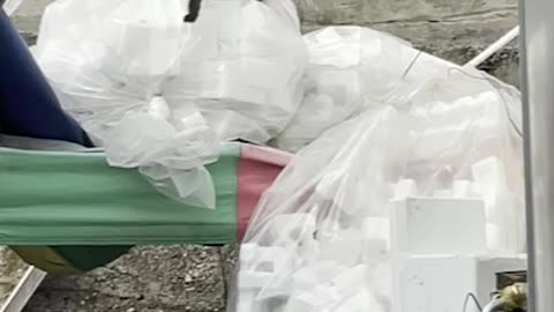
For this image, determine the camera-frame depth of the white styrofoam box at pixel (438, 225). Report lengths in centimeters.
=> Around 380.0 cm.
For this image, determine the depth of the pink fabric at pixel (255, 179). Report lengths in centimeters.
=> Around 484.4 cm.
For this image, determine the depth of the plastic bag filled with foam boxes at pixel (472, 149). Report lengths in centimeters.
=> Around 459.0 cm.
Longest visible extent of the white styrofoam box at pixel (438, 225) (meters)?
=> Around 0.256 m.
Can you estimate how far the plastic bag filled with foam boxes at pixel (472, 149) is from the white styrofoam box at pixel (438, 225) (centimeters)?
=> Around 84.4 cm.
